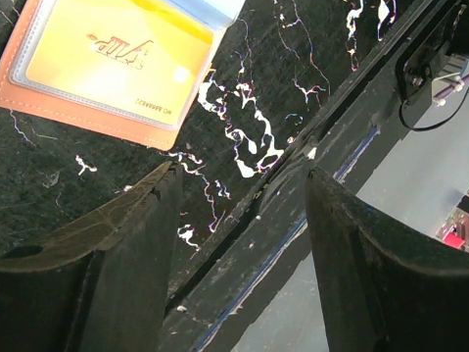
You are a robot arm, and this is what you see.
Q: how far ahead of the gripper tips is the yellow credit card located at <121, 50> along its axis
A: roughly 0.072 m
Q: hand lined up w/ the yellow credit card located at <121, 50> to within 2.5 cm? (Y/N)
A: N
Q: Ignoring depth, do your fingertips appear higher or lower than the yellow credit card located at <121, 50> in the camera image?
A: lower
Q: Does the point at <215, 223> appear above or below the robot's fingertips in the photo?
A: below
